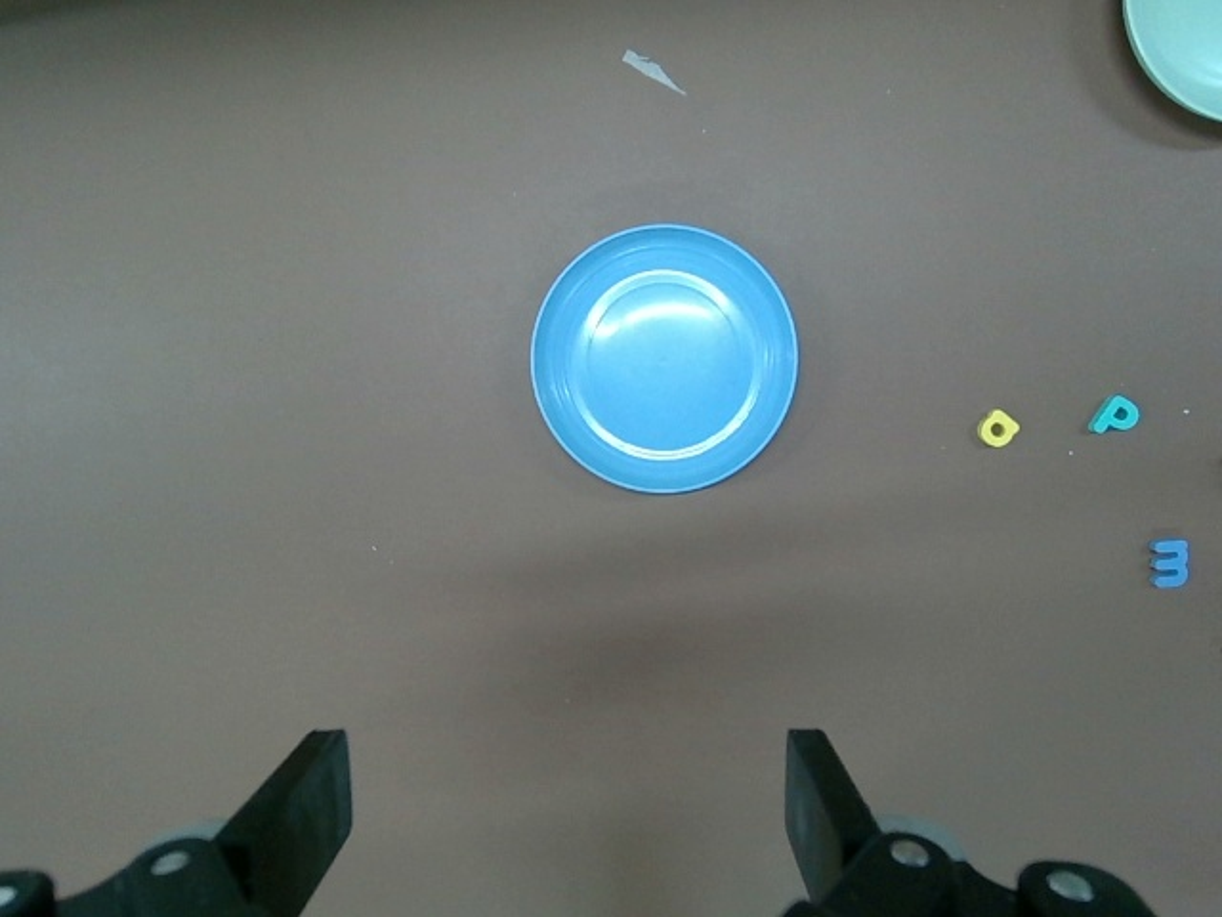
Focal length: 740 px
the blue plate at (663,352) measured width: 19.6 cm
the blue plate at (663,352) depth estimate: 56.6 cm
